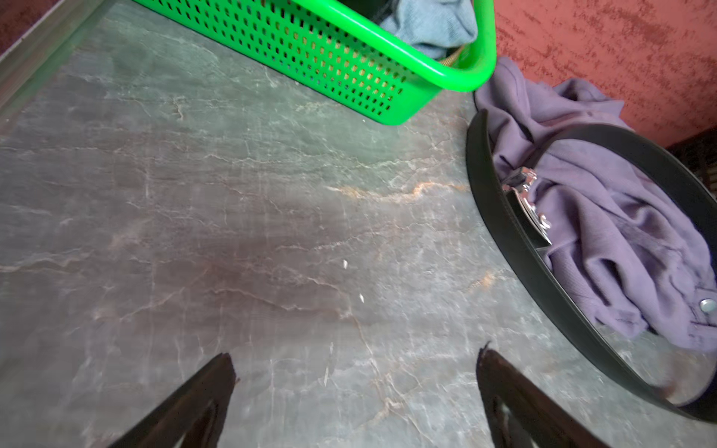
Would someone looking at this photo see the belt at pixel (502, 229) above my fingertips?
Yes.
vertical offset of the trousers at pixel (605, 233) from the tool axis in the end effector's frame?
Shift 4 cm down.
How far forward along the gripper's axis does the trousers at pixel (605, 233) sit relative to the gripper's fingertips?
16 cm ahead.
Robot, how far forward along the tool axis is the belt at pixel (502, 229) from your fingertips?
Around 18 cm forward.
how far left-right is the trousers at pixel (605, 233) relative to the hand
Probably 26 cm right.
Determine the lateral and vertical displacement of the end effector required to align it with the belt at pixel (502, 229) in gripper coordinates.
Move the gripper 16 cm right and 4 cm down.
